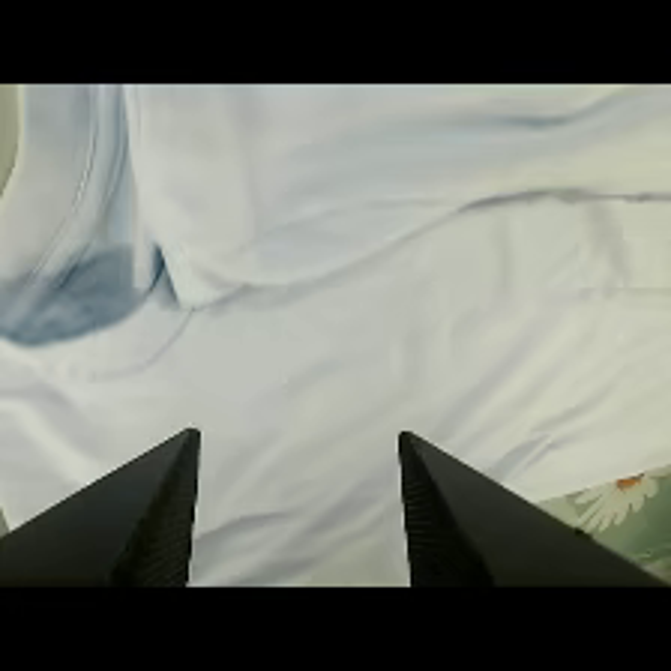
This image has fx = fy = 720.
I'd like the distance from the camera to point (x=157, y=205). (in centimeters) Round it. roughly 25 cm
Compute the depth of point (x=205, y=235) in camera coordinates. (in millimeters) roughly 268 mm
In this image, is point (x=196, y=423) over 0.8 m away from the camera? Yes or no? no
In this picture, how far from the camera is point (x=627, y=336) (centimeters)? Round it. roughly 45 cm
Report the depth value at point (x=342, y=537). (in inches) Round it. roughly 16 in
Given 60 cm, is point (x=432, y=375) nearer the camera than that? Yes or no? yes
